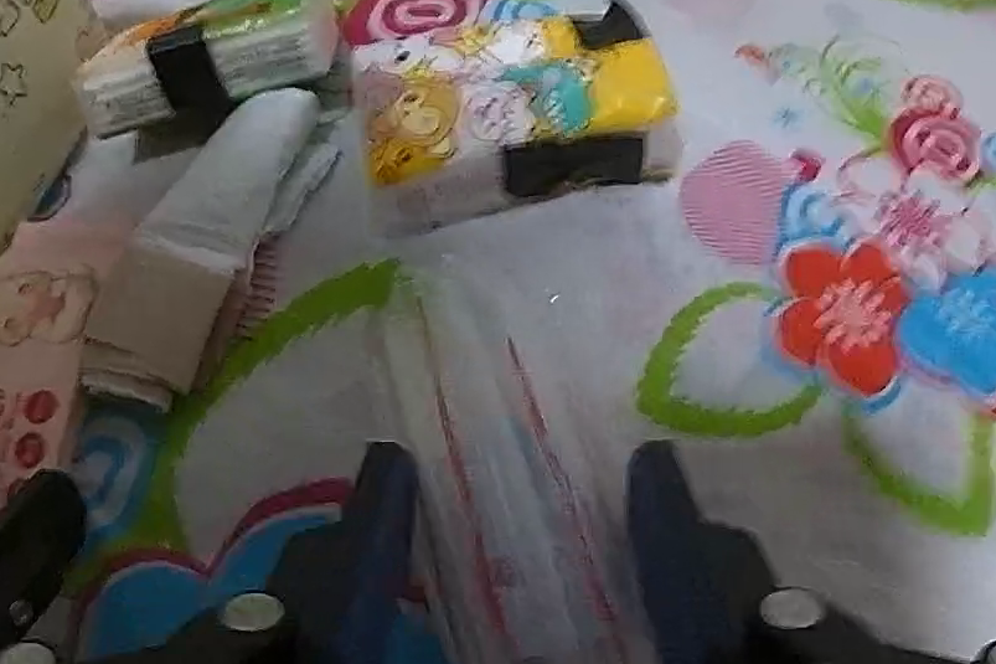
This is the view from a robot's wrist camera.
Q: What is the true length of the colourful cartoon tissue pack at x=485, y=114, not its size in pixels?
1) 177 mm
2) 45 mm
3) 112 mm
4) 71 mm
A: 4) 71 mm
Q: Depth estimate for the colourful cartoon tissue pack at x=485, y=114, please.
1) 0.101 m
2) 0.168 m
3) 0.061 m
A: 2) 0.168 m
